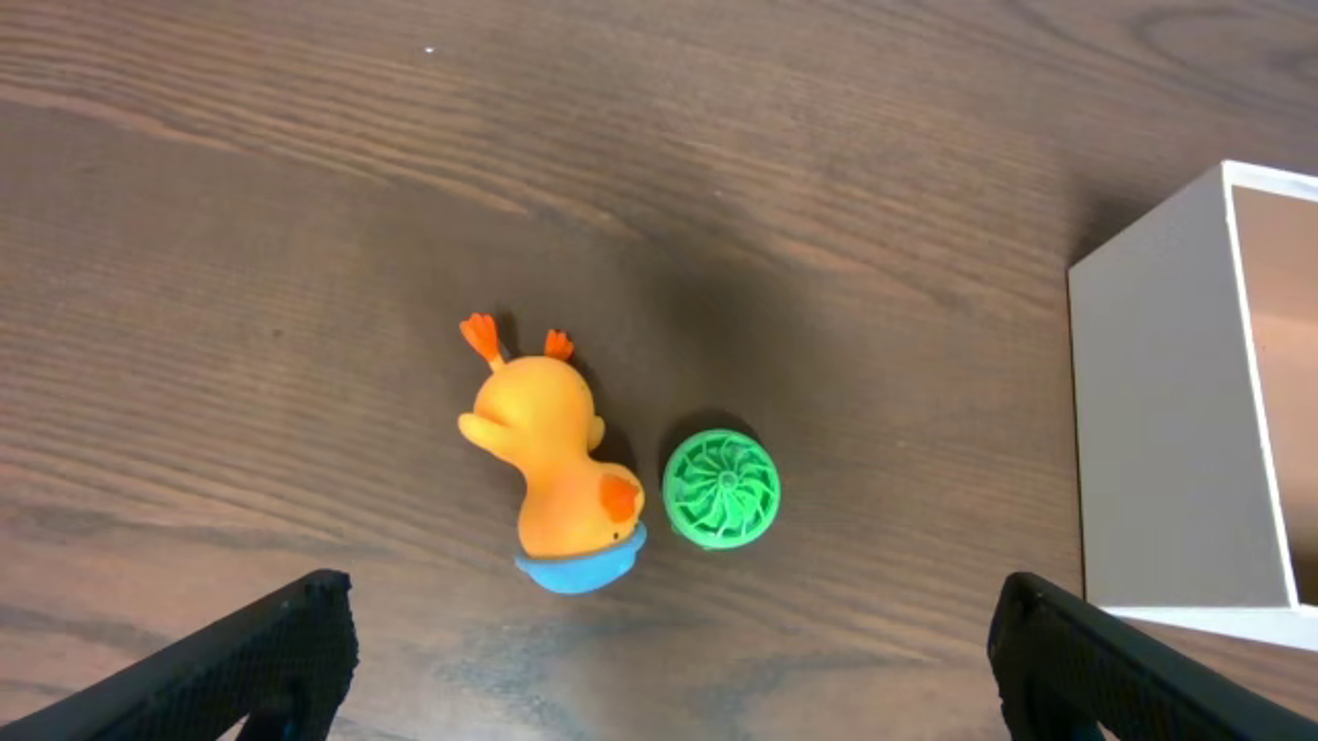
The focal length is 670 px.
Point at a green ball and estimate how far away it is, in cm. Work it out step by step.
Location: (721, 474)
Endpoints: (721, 431), (721, 548)
Apparent size = 548 - 431 = 117 px
True size ~ 5.1 cm
Distance from the camera = focal length * true size / apparent size = 670 * 5.1 / 117 = 29.2 cm
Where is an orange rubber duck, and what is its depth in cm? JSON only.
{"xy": [532, 422], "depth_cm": 27.3}
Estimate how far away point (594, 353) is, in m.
0.33
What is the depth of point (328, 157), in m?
0.35
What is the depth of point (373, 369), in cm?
31.9
